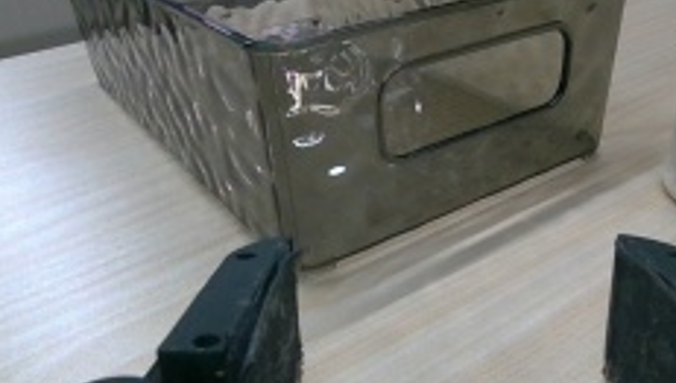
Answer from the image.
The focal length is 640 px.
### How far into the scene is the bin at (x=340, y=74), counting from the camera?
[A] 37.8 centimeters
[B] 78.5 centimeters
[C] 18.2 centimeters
C

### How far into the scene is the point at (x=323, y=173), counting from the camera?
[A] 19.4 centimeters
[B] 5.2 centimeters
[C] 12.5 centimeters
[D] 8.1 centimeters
A

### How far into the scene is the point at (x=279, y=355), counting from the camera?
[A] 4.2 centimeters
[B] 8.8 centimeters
B

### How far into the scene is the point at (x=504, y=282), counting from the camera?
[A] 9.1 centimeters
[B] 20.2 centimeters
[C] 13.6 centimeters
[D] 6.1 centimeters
B

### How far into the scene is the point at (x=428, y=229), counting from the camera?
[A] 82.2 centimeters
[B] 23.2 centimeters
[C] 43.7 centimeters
B

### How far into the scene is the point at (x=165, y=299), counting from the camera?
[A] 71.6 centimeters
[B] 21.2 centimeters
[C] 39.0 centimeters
B

